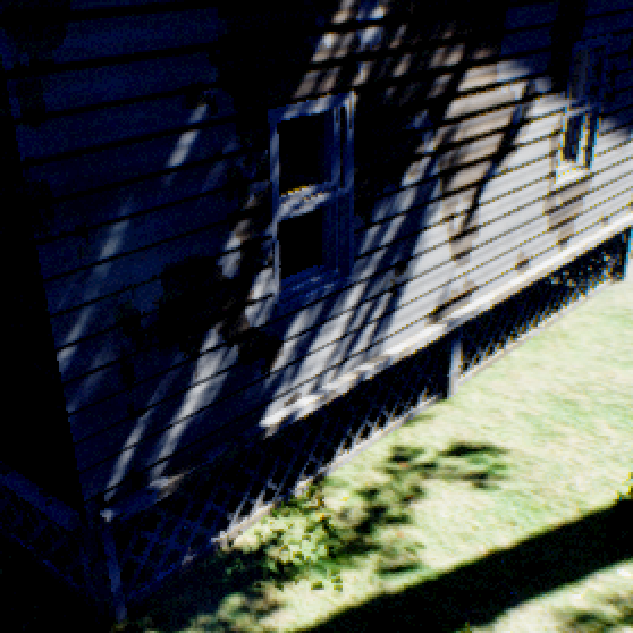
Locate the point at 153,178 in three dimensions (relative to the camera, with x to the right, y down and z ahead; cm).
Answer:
(-110, -90, 479)

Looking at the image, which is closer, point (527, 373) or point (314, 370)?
point (314, 370)

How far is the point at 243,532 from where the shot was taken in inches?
255

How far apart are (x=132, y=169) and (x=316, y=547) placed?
3549 millimetres

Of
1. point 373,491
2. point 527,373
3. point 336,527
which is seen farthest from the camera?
point 527,373

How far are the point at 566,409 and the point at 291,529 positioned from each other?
3697 millimetres

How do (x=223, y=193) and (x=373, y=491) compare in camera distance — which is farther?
(x=373, y=491)

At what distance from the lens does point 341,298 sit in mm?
6788

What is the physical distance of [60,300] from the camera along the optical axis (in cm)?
436

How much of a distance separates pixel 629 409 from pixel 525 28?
4.11 m

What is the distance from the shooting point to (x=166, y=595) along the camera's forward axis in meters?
5.66

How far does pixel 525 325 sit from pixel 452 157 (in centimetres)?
397

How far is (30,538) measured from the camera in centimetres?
592

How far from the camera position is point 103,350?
471 centimetres

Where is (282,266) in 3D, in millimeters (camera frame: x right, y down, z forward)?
(-570, -670, 10685)

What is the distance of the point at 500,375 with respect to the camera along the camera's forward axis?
953 centimetres

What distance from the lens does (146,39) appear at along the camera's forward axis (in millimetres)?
4550

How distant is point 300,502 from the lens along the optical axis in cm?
694

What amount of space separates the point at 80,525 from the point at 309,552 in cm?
216

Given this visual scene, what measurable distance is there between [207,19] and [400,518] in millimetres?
4429

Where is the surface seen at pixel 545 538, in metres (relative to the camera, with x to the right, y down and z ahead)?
(1.86, 1.92, 6.53)

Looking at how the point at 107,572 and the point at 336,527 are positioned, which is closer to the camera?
the point at 107,572

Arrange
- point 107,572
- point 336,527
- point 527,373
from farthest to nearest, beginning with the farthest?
point 527,373
point 336,527
point 107,572
